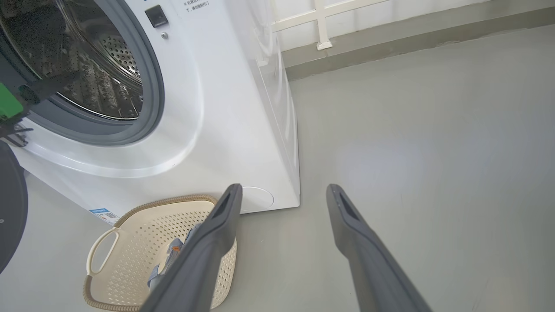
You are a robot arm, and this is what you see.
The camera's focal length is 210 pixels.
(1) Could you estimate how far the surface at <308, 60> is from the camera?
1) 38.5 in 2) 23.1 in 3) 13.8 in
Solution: 1
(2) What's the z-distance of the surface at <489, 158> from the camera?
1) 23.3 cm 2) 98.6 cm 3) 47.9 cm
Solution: 3
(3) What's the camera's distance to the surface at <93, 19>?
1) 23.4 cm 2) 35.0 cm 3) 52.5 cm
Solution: 3
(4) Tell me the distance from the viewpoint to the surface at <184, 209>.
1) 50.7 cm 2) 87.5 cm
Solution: 1
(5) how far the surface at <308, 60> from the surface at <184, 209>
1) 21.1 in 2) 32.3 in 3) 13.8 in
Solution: 2
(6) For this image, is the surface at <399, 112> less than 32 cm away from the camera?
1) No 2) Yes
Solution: 1
